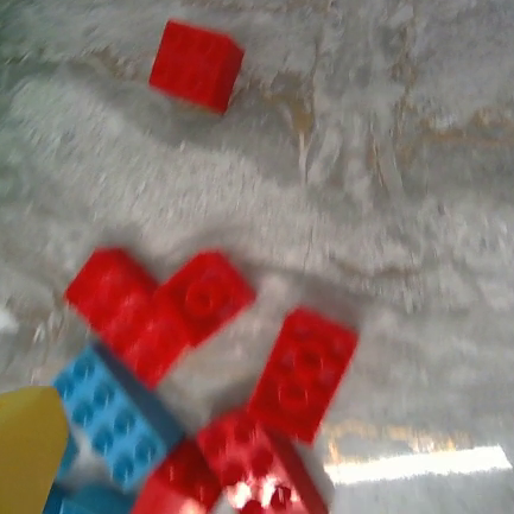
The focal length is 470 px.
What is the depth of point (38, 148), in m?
0.245
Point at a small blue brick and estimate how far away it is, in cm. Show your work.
Location: (127, 425)
Edges: (65, 368), (159, 462)
Size in the image = sqrt((159 - 65)**2 + (462 - 368)**2) = 133 px
True size ~ 6.4 cm
Distance from the camera = focal length * true size / size in the image = 470 * 6.4 / 133 = 22.6 cm
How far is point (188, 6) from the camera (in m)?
0.222
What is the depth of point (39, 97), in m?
0.244
